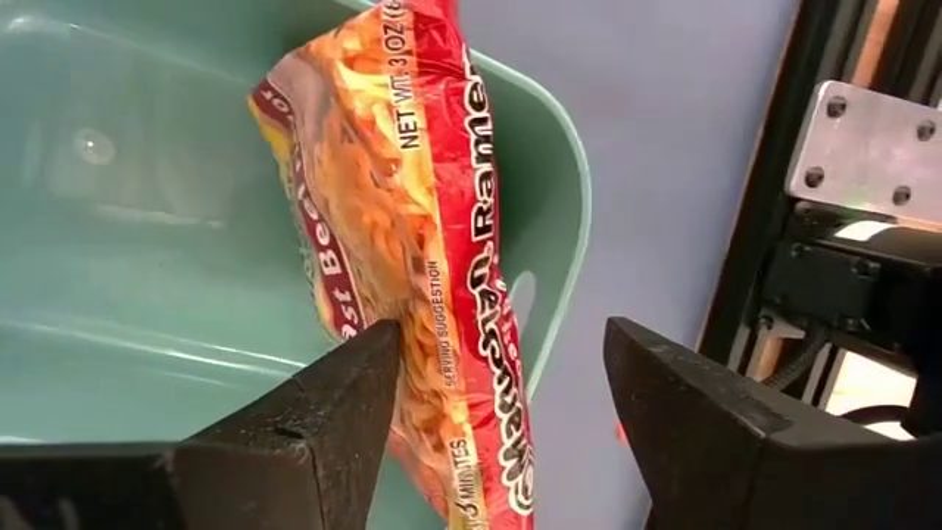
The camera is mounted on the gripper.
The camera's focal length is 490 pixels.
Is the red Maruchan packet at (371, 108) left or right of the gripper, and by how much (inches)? left by 1.1
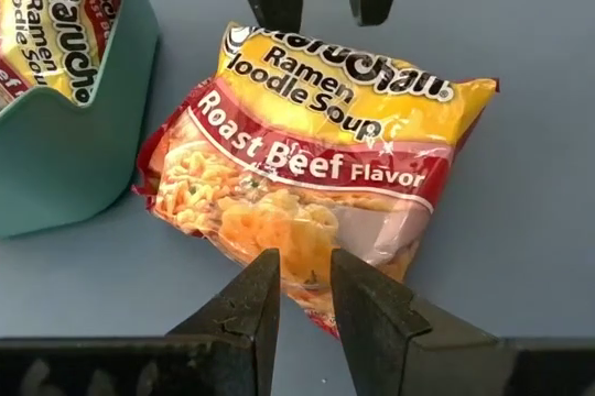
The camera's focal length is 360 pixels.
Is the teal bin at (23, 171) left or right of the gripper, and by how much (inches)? left by 4.5
